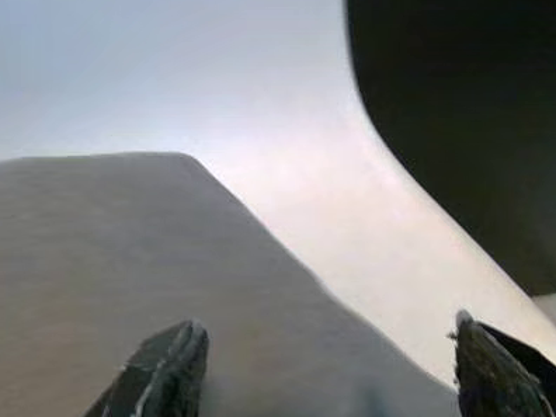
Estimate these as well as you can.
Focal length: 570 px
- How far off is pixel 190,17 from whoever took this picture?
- 37.8 cm.
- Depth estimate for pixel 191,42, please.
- 38.7 cm.
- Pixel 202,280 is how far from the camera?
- 23.1 cm.
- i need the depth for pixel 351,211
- 40.2 cm.
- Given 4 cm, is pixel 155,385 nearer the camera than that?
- No.
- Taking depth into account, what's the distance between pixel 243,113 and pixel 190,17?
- 7.6 cm.
